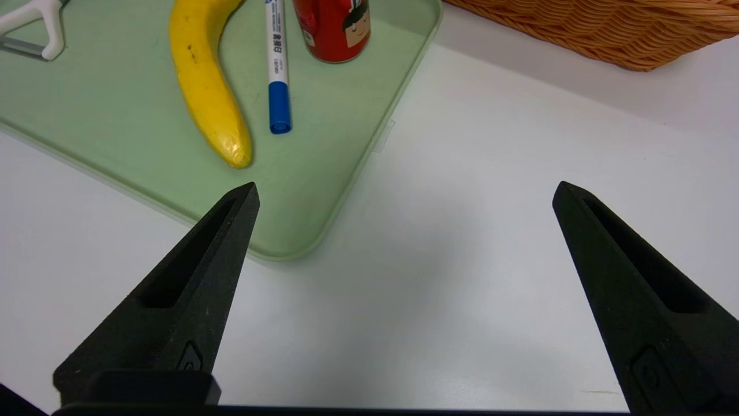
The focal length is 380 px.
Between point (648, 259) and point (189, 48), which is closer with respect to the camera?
point (648, 259)

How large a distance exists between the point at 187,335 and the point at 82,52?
37.1 centimetres

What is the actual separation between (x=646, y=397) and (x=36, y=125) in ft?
1.35

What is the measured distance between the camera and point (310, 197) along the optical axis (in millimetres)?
273

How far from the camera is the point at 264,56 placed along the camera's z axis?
0.32 m

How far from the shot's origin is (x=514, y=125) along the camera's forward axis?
11.45 inches

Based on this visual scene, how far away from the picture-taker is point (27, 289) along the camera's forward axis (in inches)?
10.13

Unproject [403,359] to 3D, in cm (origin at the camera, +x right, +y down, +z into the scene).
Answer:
(2.0, 9.4, 23.6)

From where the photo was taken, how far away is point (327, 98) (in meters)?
0.30

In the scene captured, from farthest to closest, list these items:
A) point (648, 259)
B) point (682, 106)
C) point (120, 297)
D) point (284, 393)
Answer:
point (682, 106)
point (120, 297)
point (284, 393)
point (648, 259)

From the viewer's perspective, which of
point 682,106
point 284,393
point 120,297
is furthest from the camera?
point 682,106

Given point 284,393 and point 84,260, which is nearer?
point 284,393

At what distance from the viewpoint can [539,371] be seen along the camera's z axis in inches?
9.13

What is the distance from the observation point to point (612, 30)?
272 mm

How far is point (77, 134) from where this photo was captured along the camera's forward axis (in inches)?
11.66

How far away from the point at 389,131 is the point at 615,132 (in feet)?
0.57

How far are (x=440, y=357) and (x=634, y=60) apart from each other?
0.27 metres

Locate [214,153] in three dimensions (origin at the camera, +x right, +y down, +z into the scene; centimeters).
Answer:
(-12.1, -4.4, 28.7)

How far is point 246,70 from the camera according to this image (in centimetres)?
31.2

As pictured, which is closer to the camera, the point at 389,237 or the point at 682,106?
the point at 389,237

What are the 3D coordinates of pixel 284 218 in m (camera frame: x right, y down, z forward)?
(-0.063, 0.005, 0.268)

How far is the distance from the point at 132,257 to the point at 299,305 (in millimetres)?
126

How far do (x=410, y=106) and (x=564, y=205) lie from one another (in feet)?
0.69
